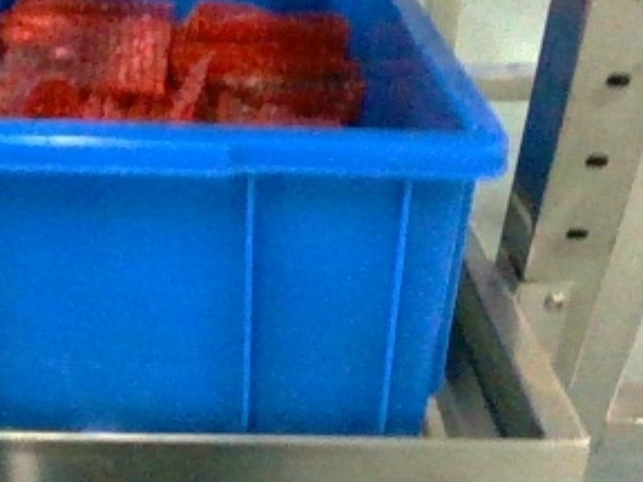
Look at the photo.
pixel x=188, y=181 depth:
0.37 metres
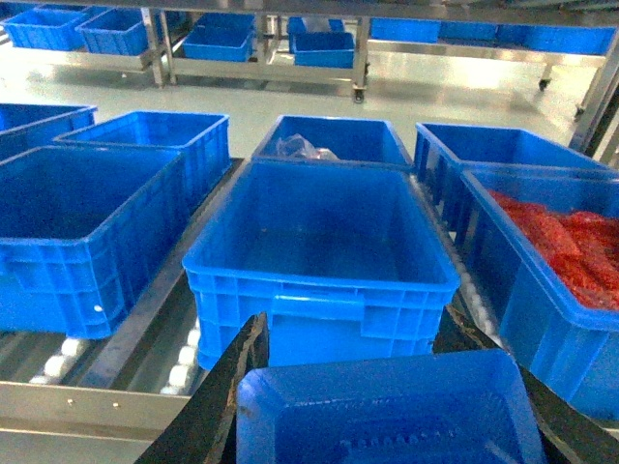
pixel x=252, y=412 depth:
0.07 metres
